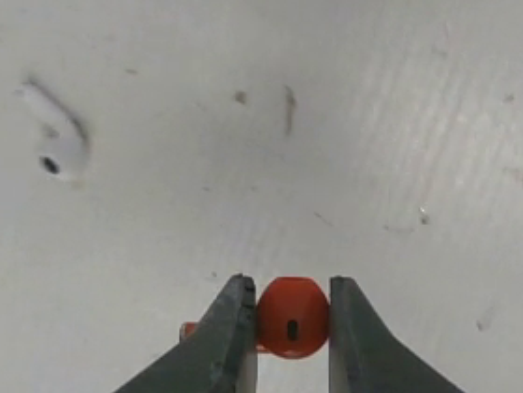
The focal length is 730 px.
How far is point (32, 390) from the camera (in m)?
0.26
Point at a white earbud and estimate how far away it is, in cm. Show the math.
Position in the image: (64, 141)
Endpoints: (42, 88), (71, 181)
Size in pixels = √((71 − 42)² + (181 − 88)²) = 97 px
Actual size ≈ 3.1 cm
Distance = focal length × actual size / size in pixels = 730 × 3.1 / 97 = 23.3 cm
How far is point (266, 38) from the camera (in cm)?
22.9
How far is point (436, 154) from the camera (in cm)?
23.7
